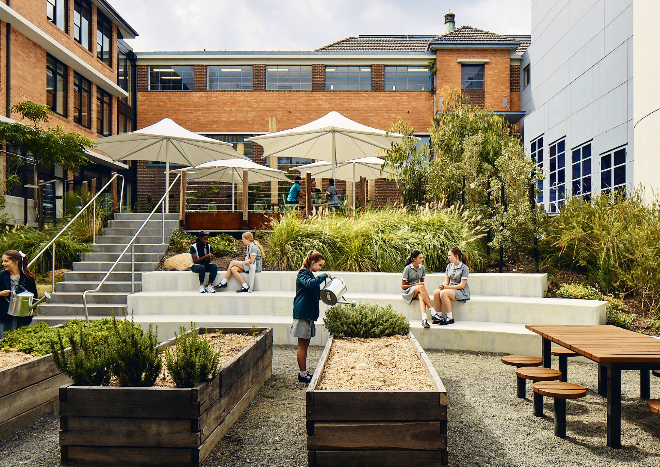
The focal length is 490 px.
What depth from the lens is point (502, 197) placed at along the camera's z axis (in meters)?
9.98

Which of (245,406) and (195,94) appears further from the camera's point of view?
(195,94)

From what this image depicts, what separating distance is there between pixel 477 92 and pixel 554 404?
2142 centimetres

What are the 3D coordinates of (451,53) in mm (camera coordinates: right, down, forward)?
(5726, -8521, 23266)

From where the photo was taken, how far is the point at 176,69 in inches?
934

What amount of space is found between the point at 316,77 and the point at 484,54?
8082mm

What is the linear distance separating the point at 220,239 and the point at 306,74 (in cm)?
1491

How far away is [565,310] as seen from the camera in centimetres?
730

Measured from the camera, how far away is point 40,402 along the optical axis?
4.52 meters

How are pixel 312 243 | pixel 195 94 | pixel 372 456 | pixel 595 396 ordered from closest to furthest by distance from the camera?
1. pixel 372 456
2. pixel 595 396
3. pixel 312 243
4. pixel 195 94

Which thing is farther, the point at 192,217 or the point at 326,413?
the point at 192,217

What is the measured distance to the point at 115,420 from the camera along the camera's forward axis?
11.4 feet

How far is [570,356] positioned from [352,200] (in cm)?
1069

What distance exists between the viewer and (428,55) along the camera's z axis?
76.8 ft

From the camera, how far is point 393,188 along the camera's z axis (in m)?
22.9

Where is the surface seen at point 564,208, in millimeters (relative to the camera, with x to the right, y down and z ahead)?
(4739, -512, 9930)

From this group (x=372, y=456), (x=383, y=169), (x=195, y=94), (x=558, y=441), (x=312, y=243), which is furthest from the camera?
(x=195, y=94)

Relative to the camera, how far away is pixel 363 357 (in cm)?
509

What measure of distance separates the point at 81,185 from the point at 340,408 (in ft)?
60.2

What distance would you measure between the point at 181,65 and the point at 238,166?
39.8 ft

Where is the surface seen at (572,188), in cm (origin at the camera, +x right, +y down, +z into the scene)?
(865, -160, 1753)

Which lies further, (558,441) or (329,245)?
(329,245)

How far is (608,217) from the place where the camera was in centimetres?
884
